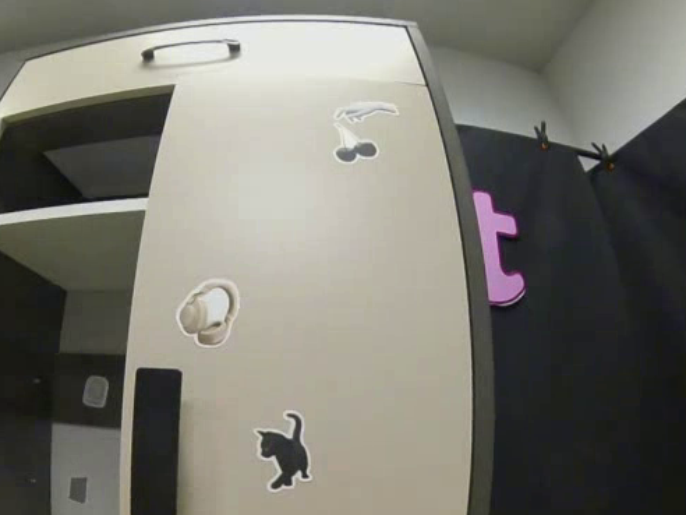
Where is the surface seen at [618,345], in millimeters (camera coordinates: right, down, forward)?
(569, 159, 765)

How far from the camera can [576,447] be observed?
2.212 feet

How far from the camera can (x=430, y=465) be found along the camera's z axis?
0.26m

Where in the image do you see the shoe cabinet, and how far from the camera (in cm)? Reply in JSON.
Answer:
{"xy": [204, 62], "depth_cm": 43.8}

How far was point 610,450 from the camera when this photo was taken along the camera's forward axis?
0.67m

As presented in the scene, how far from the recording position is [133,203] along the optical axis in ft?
1.26

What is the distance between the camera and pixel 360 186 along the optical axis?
1.164 feet

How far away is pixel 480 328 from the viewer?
311 mm

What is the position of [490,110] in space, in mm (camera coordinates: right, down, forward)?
(607, -694, 1654)

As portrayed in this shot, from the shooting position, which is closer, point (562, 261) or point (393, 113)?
point (393, 113)

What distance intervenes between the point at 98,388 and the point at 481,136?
1003 millimetres

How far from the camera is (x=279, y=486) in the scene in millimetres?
243

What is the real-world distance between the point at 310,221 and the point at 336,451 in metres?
0.19

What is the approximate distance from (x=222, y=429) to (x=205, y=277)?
122 mm

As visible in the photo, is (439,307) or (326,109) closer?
(439,307)

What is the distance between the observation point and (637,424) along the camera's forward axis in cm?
68.5

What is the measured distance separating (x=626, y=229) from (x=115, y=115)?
100.0 centimetres

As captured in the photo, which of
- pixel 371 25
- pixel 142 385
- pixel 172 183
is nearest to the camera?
pixel 142 385
